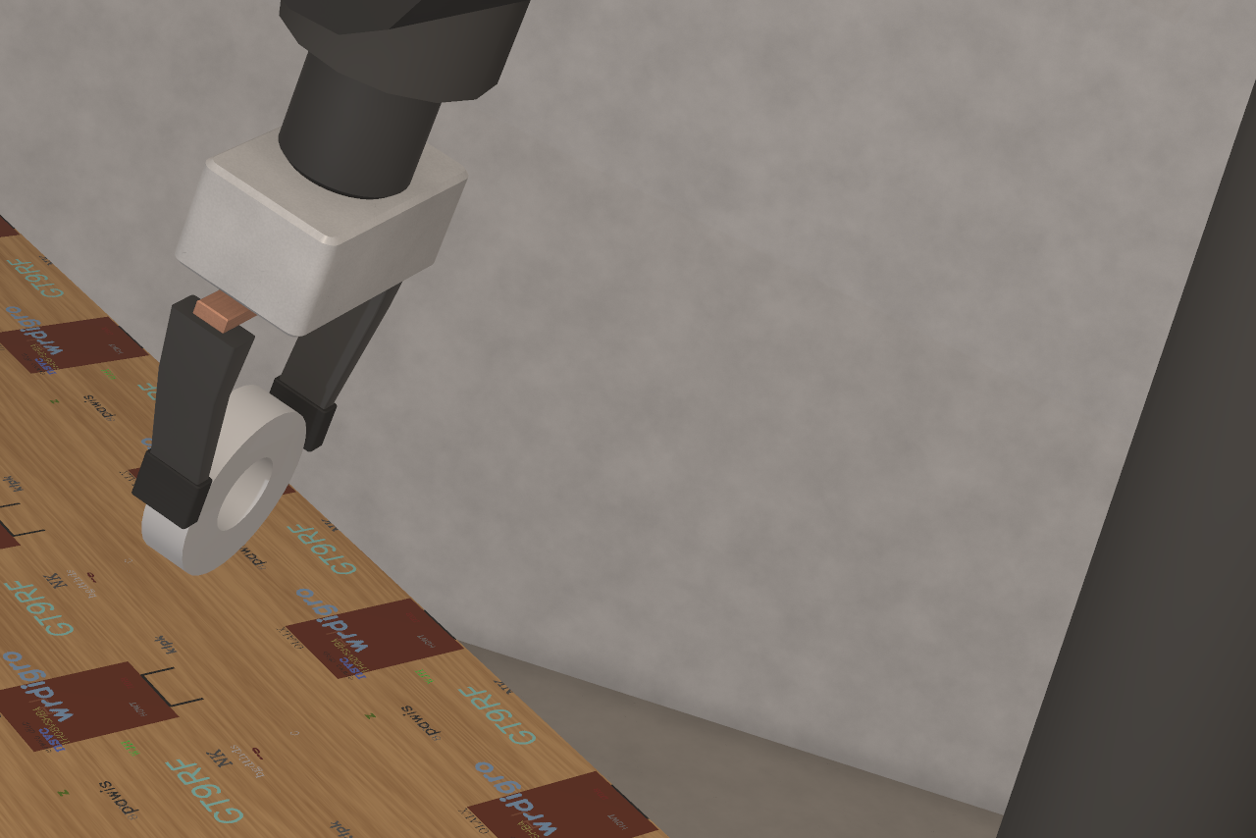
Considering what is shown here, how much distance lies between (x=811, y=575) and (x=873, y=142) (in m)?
0.482

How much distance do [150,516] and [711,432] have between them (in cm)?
199.7

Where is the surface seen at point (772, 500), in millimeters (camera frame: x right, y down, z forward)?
(150, 85, 3056)

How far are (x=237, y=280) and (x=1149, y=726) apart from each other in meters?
0.360

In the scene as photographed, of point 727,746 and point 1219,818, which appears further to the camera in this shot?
point 727,746

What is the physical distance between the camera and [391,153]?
0.990 meters

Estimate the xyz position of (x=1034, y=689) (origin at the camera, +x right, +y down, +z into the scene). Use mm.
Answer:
(421, 280, 3056)

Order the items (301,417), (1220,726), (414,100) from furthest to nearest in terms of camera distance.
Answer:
(301,417)
(414,100)
(1220,726)

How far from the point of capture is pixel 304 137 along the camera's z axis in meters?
0.990

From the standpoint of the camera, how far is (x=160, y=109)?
10.097 feet

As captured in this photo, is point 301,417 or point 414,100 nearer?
point 414,100

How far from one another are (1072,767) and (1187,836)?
3.6 cm

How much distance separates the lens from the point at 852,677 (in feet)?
10.213

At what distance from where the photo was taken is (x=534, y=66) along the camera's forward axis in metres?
2.937

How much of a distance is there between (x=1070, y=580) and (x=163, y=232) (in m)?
1.018

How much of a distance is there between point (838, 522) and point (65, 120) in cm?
91.6

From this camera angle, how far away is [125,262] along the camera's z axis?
3165 millimetres

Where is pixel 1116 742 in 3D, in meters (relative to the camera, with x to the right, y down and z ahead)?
(0.133, 0.088, 0.806)

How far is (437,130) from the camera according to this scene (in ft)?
9.828

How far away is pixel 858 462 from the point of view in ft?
9.875

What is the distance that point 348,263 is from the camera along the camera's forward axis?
3.256 feet

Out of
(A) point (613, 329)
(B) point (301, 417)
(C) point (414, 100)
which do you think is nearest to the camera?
(C) point (414, 100)
